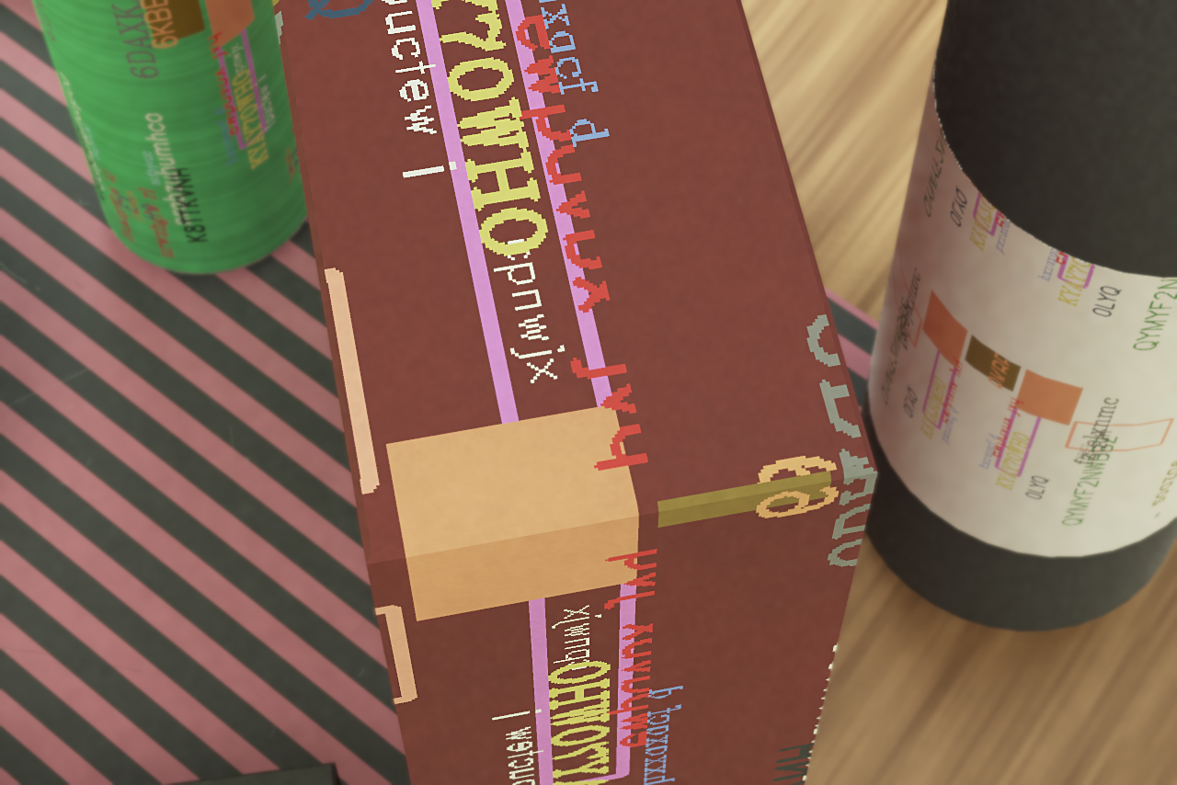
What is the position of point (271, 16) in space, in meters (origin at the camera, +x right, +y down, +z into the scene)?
(-0.068, -0.081, 0.501)

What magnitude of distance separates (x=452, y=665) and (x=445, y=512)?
0.031 meters

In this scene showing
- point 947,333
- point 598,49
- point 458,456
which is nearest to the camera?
point 458,456

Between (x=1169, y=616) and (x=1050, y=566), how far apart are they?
0.049 metres

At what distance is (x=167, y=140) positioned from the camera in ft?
1.675

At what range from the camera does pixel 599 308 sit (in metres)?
0.244

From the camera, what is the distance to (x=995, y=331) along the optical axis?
421 mm

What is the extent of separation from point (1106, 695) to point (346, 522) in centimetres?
17.5

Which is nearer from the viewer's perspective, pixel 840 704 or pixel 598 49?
pixel 598 49

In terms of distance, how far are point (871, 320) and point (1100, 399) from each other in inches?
5.38

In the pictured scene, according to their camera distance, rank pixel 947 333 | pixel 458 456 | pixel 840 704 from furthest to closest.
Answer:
1. pixel 840 704
2. pixel 947 333
3. pixel 458 456

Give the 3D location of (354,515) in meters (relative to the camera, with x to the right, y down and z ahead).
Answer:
(-0.054, 0.028, 0.533)

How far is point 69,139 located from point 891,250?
20.7 centimetres

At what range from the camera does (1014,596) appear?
1.651 feet

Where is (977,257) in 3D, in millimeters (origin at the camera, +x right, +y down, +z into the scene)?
(68, -24, 409)

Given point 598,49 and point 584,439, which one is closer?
point 584,439

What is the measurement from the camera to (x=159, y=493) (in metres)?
0.536

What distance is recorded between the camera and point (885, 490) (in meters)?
0.504

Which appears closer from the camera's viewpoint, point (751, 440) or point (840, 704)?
point (751, 440)

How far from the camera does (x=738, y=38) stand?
0.855 ft

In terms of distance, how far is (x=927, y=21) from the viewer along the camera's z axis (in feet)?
1.975

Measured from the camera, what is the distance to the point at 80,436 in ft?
1.782

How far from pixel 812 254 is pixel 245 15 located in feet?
0.879
